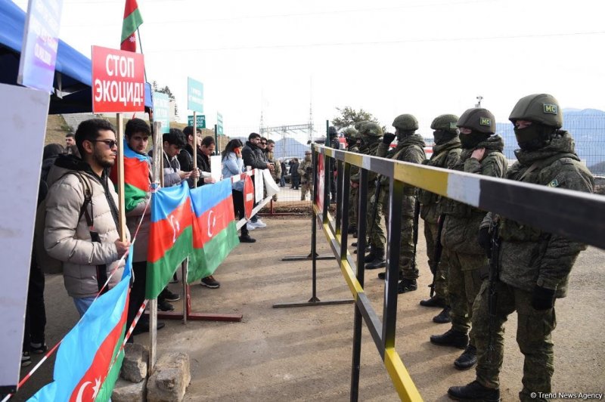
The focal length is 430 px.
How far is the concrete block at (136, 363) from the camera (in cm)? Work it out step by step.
Edges: (134, 343), (134, 383)
Physical size ≈ 29.5 cm
Apparent size = 383 − 343 = 40 px
Distance = focal length × physical size / apparent size = 430 × 29.5 / 40 = 317.1 cm
